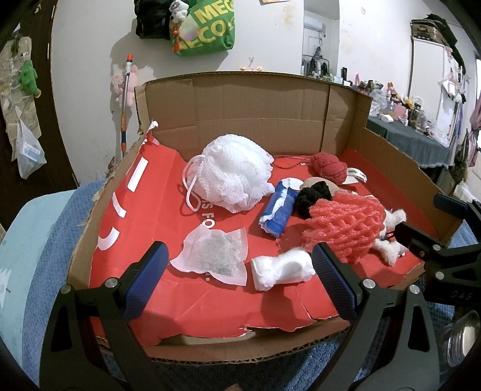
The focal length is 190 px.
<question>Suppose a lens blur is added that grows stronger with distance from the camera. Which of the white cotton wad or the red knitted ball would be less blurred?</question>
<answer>The white cotton wad</answer>
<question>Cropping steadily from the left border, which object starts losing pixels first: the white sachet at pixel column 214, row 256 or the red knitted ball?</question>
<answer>The white sachet</answer>
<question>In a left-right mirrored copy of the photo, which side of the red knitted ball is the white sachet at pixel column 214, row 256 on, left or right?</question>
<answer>Right</answer>
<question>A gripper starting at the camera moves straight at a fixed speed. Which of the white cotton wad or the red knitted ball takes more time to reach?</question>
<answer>The red knitted ball</answer>
